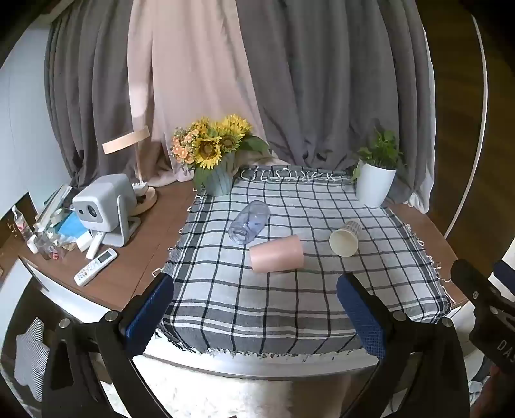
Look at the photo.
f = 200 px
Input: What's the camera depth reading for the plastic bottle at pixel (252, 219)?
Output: 556 mm.
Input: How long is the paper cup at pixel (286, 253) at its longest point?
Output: 107 mm.
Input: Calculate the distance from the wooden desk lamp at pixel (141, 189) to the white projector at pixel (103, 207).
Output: 288 mm.
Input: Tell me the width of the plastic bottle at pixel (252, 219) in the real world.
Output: 75 mm.
